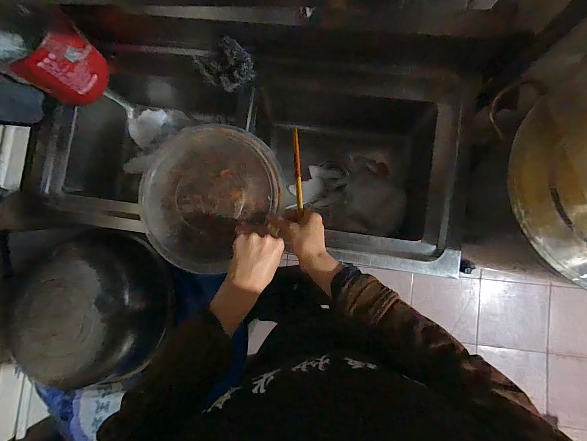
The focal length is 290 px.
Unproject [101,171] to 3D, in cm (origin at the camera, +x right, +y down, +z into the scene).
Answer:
(-55.5, -14.1, 83.4)

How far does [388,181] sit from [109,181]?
2.684ft

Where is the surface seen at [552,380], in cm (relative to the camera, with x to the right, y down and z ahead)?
(123.5, 76.3, 137.7)

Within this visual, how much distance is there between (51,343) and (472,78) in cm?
107.4

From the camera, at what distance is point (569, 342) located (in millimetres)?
1384

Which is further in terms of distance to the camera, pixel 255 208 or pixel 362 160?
pixel 362 160

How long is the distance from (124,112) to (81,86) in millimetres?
220

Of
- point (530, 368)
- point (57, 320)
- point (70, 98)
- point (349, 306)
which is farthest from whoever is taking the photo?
point (530, 368)

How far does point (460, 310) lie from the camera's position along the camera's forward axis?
140.6 centimetres

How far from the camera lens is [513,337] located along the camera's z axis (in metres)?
1.391

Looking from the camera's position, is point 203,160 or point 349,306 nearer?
point 349,306

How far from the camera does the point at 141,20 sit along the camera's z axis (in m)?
0.696

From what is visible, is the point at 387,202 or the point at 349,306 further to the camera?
the point at 387,202

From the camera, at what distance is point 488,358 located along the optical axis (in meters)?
1.405

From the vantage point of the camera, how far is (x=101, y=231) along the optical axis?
2.265 ft

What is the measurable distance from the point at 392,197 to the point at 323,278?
1.486ft

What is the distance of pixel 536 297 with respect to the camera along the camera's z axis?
1.386 m

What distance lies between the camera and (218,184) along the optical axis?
548mm

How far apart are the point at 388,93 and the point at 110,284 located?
2.625 feet

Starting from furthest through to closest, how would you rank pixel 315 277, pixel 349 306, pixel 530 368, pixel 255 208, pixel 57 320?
pixel 530 368
pixel 57 320
pixel 255 208
pixel 315 277
pixel 349 306

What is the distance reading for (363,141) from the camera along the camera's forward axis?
81.2 centimetres

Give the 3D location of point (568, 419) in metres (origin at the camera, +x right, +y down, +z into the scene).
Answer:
(1.297, 0.939, 1.358)

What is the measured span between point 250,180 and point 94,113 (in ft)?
1.822
